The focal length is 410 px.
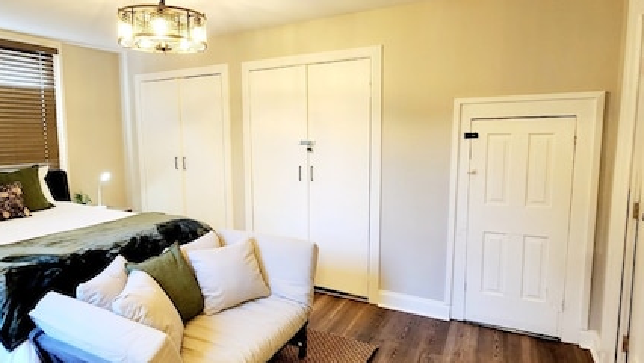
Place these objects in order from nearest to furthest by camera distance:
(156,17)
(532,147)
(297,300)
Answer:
(156,17) < (297,300) < (532,147)

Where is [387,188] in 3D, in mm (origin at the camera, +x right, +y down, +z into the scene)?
(483, 51, 3263)

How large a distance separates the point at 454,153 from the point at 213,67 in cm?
225

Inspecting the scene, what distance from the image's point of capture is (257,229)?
3.82 meters

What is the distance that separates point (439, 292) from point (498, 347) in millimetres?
513

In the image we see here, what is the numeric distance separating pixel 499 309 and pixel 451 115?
1.38m

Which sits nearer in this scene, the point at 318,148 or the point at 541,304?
the point at 541,304

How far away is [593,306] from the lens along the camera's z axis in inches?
111

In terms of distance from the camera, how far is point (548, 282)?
2.91 m

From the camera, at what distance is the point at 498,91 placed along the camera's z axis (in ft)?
9.51

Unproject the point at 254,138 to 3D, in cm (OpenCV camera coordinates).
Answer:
(-63, -40, 369)

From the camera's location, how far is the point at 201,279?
215cm

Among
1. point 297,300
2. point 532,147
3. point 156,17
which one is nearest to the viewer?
point 156,17

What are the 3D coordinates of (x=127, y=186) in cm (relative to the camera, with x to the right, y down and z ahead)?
(-223, 6, 439)

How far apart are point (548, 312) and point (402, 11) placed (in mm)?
2269

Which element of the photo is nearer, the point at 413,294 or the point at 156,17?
the point at 156,17

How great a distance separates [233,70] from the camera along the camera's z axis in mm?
3692

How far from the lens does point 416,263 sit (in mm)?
3242

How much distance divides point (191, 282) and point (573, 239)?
2.36 metres

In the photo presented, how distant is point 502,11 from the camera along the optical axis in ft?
9.30

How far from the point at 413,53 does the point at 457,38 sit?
0.30 metres

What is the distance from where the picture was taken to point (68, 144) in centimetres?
376

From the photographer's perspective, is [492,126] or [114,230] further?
[492,126]
